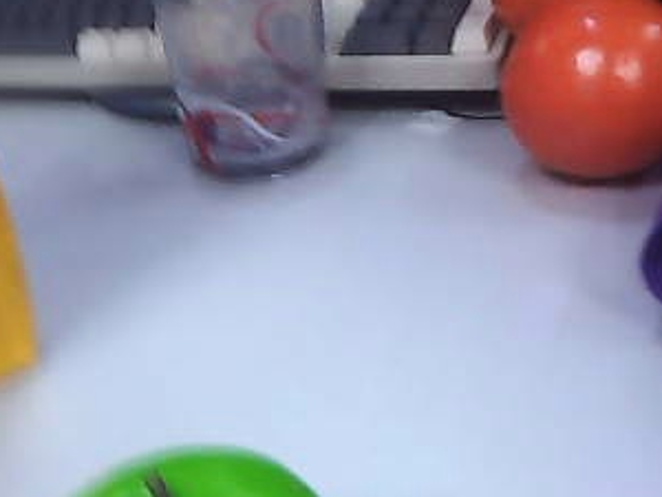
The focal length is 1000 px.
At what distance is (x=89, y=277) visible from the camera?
432mm

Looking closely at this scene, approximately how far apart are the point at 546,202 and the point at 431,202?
0.048 metres

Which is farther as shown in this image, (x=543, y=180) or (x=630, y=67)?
(x=543, y=180)

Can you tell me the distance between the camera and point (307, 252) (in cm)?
43.1

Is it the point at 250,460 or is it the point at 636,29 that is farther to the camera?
the point at 636,29

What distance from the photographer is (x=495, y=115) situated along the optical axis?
518 mm

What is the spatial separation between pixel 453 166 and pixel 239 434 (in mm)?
198

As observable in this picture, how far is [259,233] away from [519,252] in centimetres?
11.3

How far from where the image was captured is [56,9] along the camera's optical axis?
2.037 feet

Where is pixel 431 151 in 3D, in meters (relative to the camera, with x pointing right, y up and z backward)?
(0.048, 0.047, -0.497)

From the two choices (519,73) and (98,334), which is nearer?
(98,334)

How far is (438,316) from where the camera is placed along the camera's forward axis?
38.1 centimetres

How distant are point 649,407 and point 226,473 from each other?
0.548 ft

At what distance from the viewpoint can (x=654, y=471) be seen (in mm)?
305

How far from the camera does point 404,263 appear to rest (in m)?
0.415

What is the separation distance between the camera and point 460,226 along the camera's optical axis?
436 millimetres

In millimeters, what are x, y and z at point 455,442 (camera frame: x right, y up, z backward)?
(39, -62, -323)
